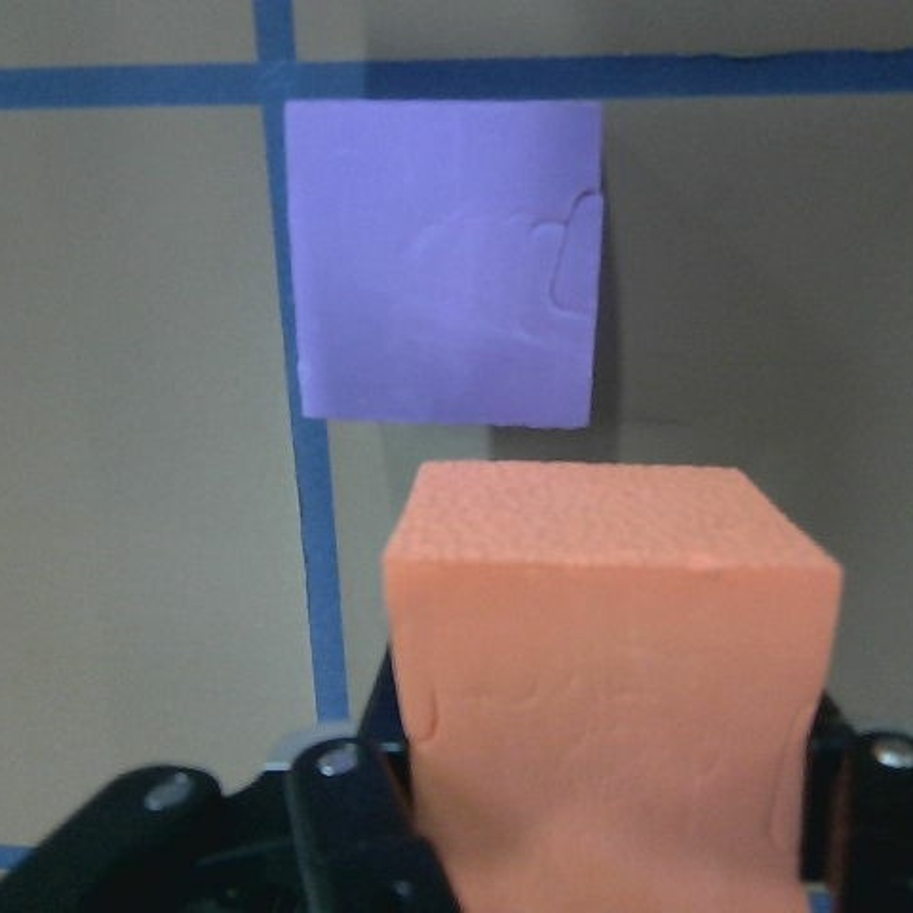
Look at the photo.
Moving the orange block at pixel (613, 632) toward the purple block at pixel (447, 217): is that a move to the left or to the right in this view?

Left

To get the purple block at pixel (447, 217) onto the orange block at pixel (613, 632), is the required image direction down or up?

Down

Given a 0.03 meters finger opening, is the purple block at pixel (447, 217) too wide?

Yes

